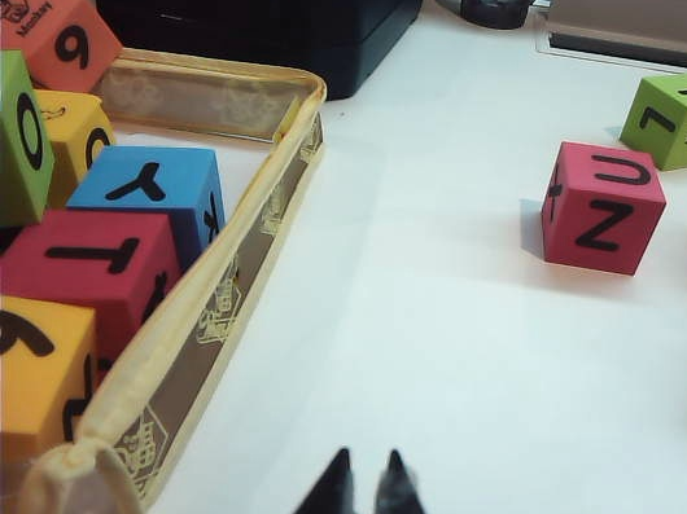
Q1. Check whether the cloth-edged tray near x=206, y=302 sits less than 7 cm away from the jaw tips.
A1. No

